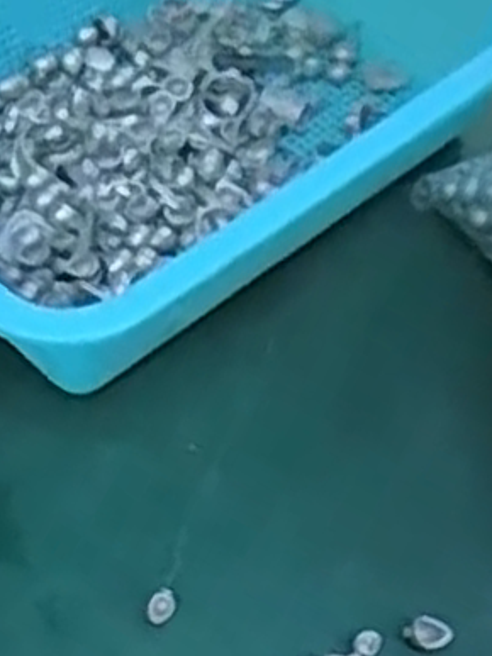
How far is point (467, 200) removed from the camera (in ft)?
1.498

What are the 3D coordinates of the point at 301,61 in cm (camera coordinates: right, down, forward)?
(2.2, -10.8, 51.0)

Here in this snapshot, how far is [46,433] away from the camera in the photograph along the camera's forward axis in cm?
40.4

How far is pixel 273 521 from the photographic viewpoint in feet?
1.273

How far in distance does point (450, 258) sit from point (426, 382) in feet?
0.201

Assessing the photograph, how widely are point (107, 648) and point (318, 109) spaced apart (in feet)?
0.792

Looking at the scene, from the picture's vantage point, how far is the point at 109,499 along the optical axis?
1.286 feet

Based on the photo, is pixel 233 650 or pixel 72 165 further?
pixel 72 165

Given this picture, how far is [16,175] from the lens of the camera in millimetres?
457

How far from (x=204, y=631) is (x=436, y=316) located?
0.151 metres

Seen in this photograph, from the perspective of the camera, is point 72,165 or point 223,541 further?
point 72,165

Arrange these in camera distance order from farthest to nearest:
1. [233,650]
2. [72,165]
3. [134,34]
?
[134,34] > [72,165] > [233,650]

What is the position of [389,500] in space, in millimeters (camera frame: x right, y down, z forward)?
(48, 57, 394)

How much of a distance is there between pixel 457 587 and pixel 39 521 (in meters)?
0.136

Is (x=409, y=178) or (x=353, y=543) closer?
(x=353, y=543)

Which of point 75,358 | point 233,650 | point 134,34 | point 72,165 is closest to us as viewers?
point 233,650

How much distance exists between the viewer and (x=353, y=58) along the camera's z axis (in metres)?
0.517

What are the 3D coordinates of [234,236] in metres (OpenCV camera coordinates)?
(-0.004, -0.027, 0.363)

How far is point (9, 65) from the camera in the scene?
0.489 m

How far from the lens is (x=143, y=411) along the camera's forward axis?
413mm

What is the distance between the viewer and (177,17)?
1.697 feet

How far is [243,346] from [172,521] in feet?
0.240

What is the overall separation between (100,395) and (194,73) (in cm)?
15.3
